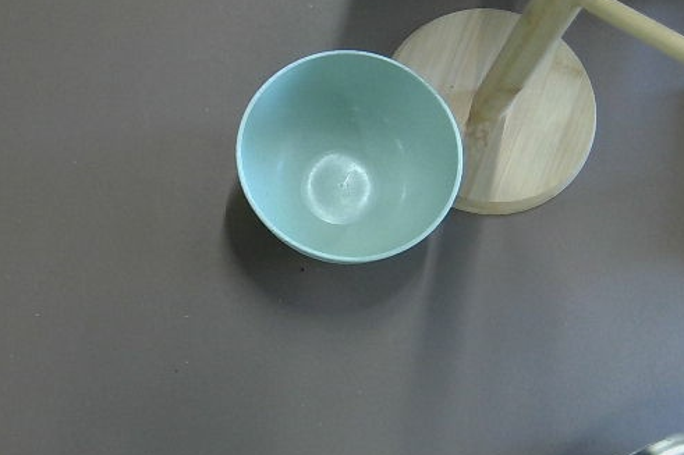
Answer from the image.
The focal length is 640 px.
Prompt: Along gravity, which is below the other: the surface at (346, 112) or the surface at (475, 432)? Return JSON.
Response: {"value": "surface at (475, 432)"}

